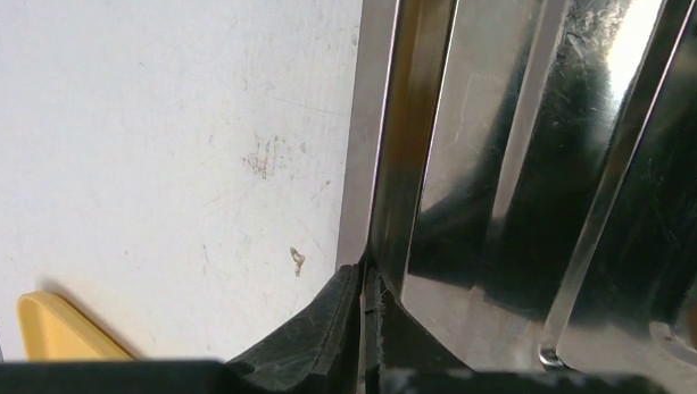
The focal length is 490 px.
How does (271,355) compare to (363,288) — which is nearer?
(271,355)

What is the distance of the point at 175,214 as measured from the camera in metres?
0.216

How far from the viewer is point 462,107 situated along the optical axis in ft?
0.403

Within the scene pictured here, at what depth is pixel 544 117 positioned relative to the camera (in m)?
0.112

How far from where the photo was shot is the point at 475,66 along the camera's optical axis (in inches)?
4.64

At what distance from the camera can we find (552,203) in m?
0.117

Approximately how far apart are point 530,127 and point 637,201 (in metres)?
0.029

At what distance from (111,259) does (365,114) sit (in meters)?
0.187

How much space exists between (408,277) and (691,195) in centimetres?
7.9

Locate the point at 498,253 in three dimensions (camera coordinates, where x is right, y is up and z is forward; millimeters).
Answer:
(41, -15, 130)

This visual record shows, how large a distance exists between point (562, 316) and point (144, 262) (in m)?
0.197

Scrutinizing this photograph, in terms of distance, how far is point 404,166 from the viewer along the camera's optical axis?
13.8 centimetres

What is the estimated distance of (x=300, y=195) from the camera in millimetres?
169

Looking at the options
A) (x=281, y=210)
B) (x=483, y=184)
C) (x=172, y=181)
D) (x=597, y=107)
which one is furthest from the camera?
(x=172, y=181)

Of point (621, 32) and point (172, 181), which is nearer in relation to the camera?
point (621, 32)

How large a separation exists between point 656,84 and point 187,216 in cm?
17.7

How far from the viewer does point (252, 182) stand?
0.594ft

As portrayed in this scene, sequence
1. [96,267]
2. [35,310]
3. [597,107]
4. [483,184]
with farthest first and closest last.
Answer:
[35,310], [96,267], [483,184], [597,107]

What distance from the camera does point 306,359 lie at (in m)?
0.080

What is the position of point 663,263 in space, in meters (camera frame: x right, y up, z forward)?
(0.071, -0.015, 0.105)

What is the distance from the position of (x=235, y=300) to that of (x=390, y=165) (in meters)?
0.108

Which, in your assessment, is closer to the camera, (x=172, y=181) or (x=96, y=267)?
(x=172, y=181)

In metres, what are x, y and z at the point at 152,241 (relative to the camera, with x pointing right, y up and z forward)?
(-0.091, -0.021, 0.234)
